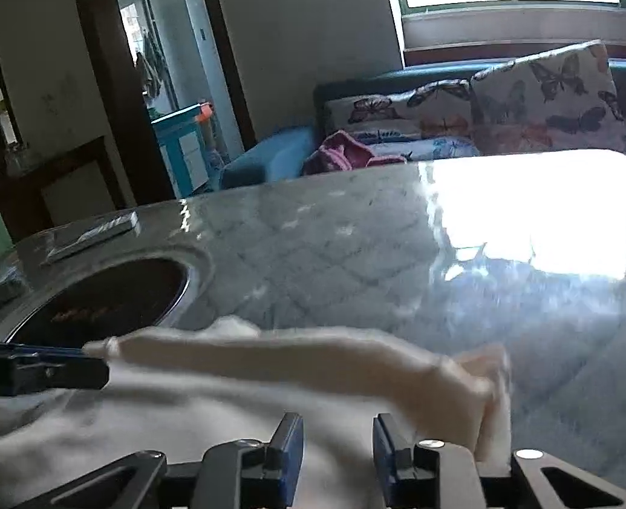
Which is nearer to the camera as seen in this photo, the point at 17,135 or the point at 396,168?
the point at 396,168

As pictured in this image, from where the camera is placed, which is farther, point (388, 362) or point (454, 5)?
point (454, 5)

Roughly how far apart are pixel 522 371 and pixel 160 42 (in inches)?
176.62

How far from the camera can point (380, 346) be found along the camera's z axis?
0.216 metres

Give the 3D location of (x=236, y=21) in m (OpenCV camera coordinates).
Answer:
(-0.379, -1.144, 1.960)

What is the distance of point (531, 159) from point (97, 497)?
0.580m

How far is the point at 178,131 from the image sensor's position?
3.259 metres

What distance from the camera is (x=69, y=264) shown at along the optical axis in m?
0.591

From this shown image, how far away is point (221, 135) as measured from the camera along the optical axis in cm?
412.1

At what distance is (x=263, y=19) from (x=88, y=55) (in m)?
1.074

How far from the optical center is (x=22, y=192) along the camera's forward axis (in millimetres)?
2330

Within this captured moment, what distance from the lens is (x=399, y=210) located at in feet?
1.483

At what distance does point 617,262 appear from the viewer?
0.277m

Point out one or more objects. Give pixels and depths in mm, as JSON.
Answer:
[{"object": "cream garment", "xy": [306, 355], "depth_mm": 229}, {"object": "round dark hotplate", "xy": [118, 301], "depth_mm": 431}, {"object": "flat packet", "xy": [94, 234], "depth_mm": 639}]

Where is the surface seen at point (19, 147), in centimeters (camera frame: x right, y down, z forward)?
(-188.0, -75.4, 238.7)

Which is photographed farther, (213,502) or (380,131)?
(380,131)

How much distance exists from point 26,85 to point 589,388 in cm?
315.6

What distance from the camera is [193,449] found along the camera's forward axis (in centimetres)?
18.9
